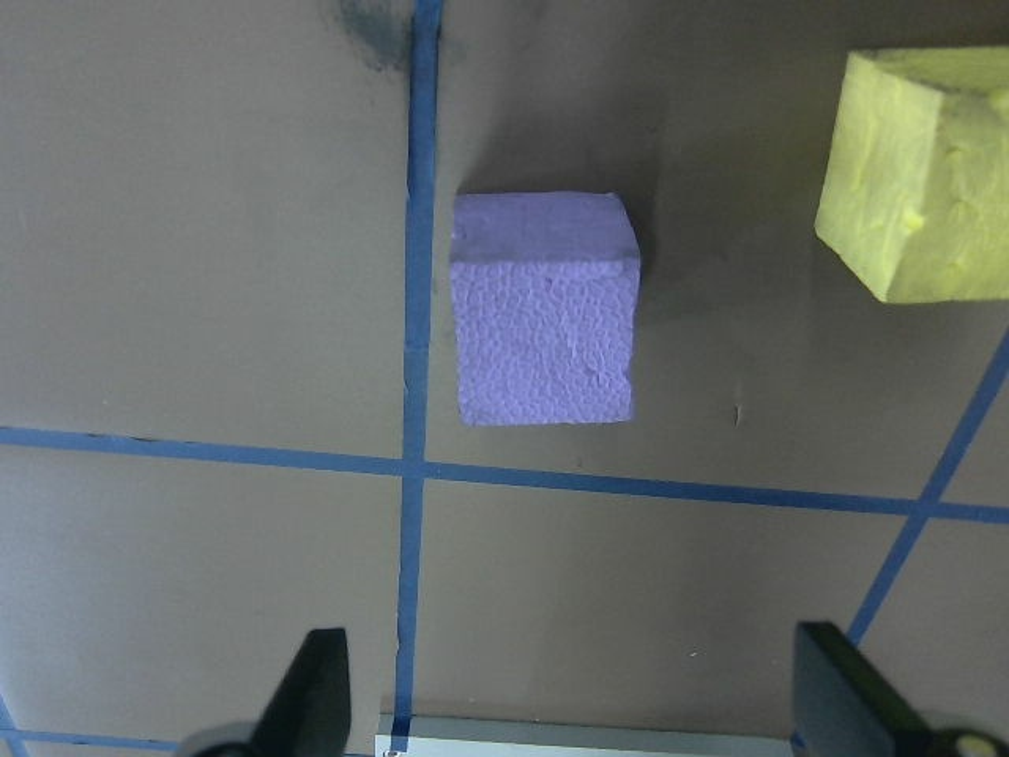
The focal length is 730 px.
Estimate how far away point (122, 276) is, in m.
0.283
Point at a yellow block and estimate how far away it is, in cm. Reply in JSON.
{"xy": [929, 166], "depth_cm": 19.8}
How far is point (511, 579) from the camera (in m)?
0.370
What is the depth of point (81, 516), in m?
0.349
